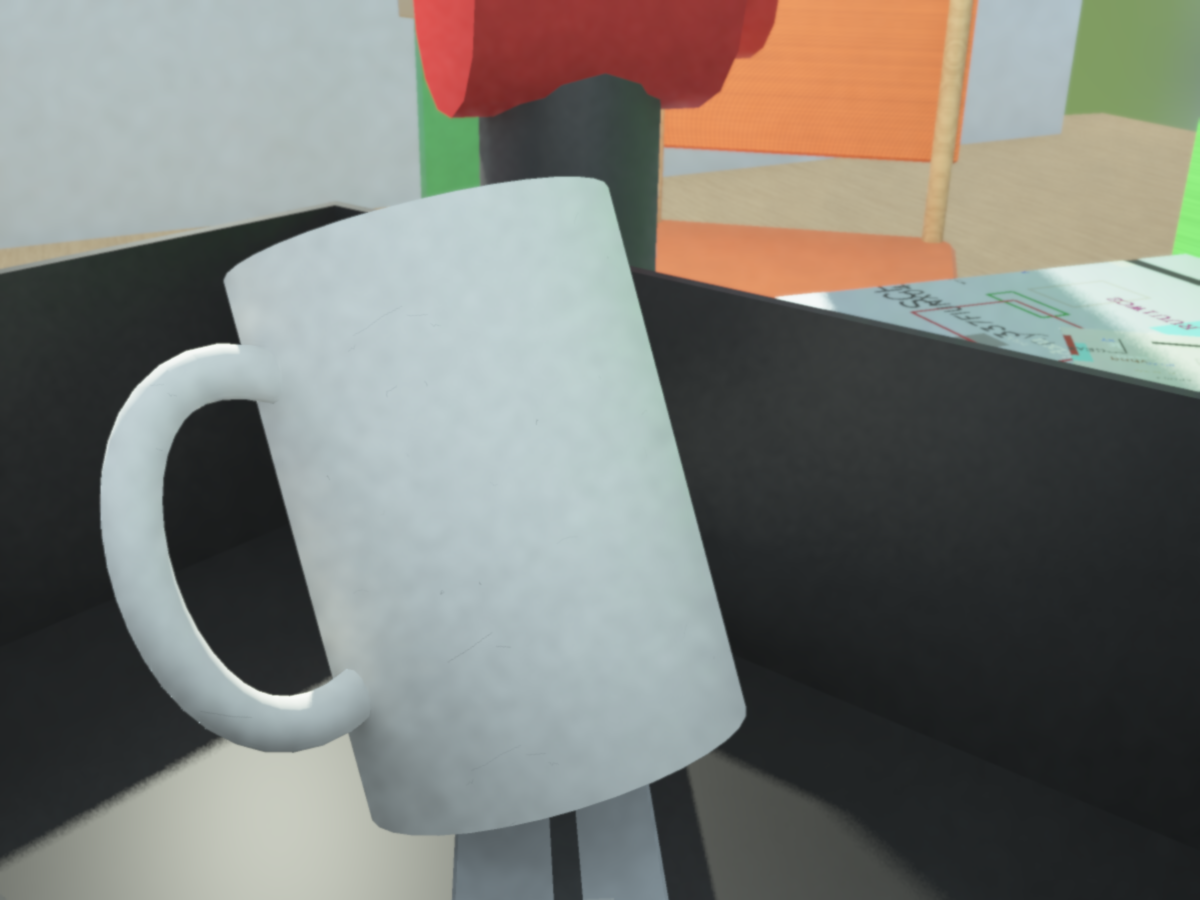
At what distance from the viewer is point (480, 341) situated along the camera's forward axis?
21.8 centimetres

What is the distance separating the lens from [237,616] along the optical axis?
0.415 meters

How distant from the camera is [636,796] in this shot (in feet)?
0.902

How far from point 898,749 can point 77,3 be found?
3.451m

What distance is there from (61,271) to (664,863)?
0.813 ft

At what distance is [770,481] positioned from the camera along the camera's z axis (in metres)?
0.368

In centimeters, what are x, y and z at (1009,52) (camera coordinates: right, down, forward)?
(165.4, -160.6, 505.1)

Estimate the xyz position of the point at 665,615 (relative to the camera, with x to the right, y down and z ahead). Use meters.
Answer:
(0.012, 0.031, 0.231)

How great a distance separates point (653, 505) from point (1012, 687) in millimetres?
154

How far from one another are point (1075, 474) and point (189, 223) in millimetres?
3578

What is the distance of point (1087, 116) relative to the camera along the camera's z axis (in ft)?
19.206

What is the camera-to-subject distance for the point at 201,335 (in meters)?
0.424

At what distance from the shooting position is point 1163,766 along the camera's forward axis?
31.7cm

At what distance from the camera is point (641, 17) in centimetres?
43.0

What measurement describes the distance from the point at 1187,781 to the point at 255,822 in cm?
23.7

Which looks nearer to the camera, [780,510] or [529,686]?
[529,686]

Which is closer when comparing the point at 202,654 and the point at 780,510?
the point at 202,654

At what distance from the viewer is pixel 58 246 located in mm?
3374

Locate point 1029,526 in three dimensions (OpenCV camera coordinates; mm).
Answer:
(110, 20, 320)

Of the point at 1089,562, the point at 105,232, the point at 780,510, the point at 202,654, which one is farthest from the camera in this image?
the point at 105,232

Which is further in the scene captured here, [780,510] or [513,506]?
[780,510]

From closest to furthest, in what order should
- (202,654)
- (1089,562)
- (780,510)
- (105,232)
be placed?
(202,654), (1089,562), (780,510), (105,232)

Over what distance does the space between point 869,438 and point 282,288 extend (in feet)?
0.583
